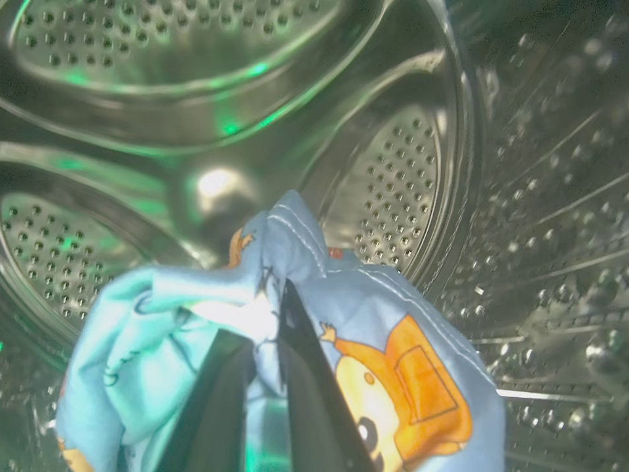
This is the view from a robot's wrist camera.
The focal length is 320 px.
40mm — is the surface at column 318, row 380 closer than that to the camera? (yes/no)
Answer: No.
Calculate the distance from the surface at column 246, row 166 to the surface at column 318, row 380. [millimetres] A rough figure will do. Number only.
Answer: 270
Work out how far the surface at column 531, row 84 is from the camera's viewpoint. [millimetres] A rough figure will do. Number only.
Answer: 270
